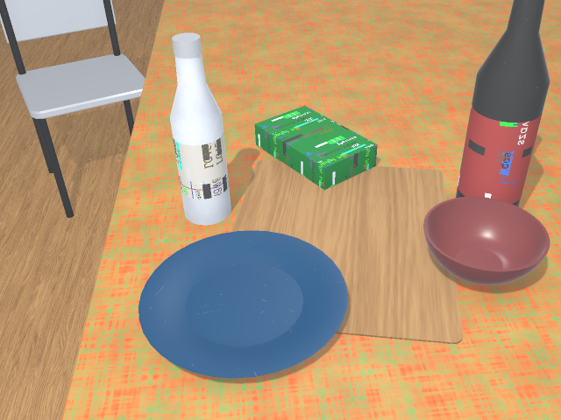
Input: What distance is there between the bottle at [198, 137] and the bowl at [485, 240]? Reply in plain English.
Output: I get 35.4 cm.
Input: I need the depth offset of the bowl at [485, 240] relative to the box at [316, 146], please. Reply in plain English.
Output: Roughly -13.3 cm.
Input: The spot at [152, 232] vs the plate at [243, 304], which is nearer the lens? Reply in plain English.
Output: That's the plate at [243, 304].
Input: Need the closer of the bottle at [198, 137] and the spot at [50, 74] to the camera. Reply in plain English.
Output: the bottle at [198, 137]
